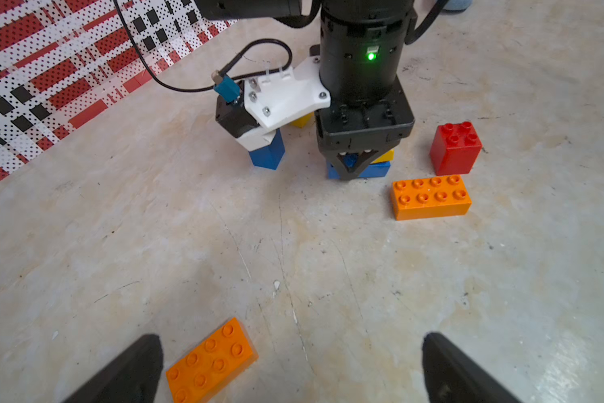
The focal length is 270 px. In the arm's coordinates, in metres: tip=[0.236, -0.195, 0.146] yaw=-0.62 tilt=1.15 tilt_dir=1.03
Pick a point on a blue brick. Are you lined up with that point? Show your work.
Blue brick: at (267, 157)
Where the gripper would land, going straight down: (323, 388)
Error right in the picture ≈ -0.046 m
Error up in the picture ≈ 0.211 m
Picture right, in the arm's axes = (cos(yaw), sin(yaw)) = (cos(-0.62), sin(-0.62)) = (0.814, -0.581)
Picture up, in the arm's axes = (-sin(yaw), cos(yaw)) = (0.581, 0.814)
Move = error right · picture right + error up · picture up = -0.046 · (0.814, -0.581) + 0.211 · (0.581, 0.814) = (0.085, 0.198) m
Goal = tip + move = (0.236, -0.195) + (0.085, 0.198) = (0.321, 0.003) m
Distance to move = √(0.085² + 0.198²) = 0.215 m
Lined up (within 0.02 m)? 0.215 ≥ 0.02, so no
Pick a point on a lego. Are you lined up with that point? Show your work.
Lego: at (205, 370)
Where the gripper would land, going straight down: (323, 388)
Error right in the picture ≈ -0.086 m
Error up in the picture ≈ 0.011 m
Picture right, in the arm's axes = (cos(yaw), sin(yaw)) = (cos(-0.62), sin(-0.62)) = (0.814, -0.581)
Picture up, in the arm's axes = (-sin(yaw), cos(yaw)) = (0.581, 0.814)
Move = error right · picture right + error up · picture up = -0.086 · (0.814, -0.581) + 0.011 · (0.581, 0.814) = (-0.064, 0.059) m
Goal = tip + move = (0.236, -0.195) + (-0.064, 0.059) = (0.172, -0.136) m
Distance to move = √((-0.064)² + 0.059²) = 0.087 m
Lined up (within 0.02 m)? 0.087 ≥ 0.02, so no
